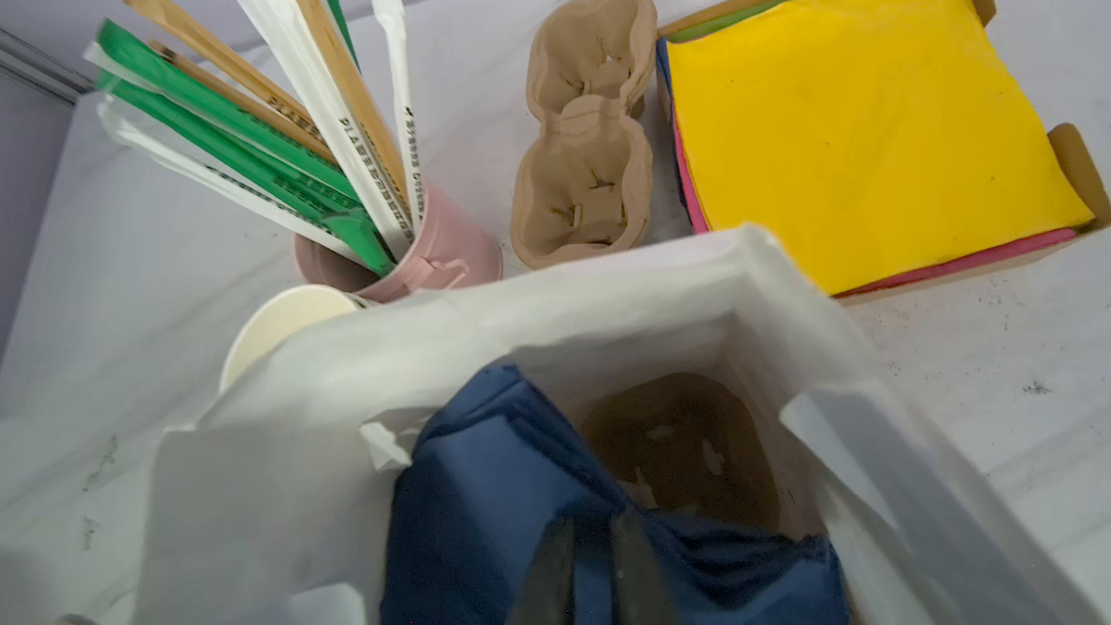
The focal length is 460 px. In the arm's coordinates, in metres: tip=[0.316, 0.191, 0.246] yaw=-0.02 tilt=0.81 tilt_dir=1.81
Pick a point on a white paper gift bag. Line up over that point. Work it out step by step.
White paper gift bag: at (271, 484)
Where the gripper would land: (589, 544)
Gap right in the picture ≈ -0.062 m
Gap up in the picture ≈ 0.011 m
Picture right, in the arm's axes = (cos(yaw), sin(yaw)) = (cos(-0.02), sin(-0.02)) = (1.000, -0.020)
Picture up, in the arm's axes = (-sin(yaw), cos(yaw)) = (0.020, 1.000)
Move = gap right × picture right + gap up × picture up = -0.062 × (1.000, -0.020) + 0.011 × (0.020, 1.000) = (-0.062, 0.012) m
Goal = tip + move = (0.316, 0.191) + (-0.062, 0.012) = (0.254, 0.203) m
Length of the move = √((-0.062)² + 0.012²) = 0.063 m
Lined up already (within 0.02 m)? 0.063 ≥ 0.02, so no
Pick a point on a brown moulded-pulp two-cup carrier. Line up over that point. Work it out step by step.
Brown moulded-pulp two-cup carrier: at (583, 189)
Where the gripper would land: (589, 544)
Gap right in the picture ≈ -0.059 m
Gap up in the picture ≈ 0.194 m
Picture right, in the arm's axes = (cos(yaw), sin(yaw)) = (cos(-0.02), sin(-0.02)) = (1.000, -0.020)
Picture up, in the arm's axes = (-sin(yaw), cos(yaw)) = (0.020, 1.000)
Move = gap right × picture right + gap up × picture up = -0.059 × (1.000, -0.020) + 0.194 × (0.020, 1.000) = (-0.055, 0.195) m
Goal = tip + move = (0.316, 0.191) + (-0.055, 0.195) = (0.261, 0.386) m
Length of the move = √((-0.055)² + 0.195²) = 0.203 m
Lined up already (within 0.02 m)? 0.203 ≥ 0.02, so no
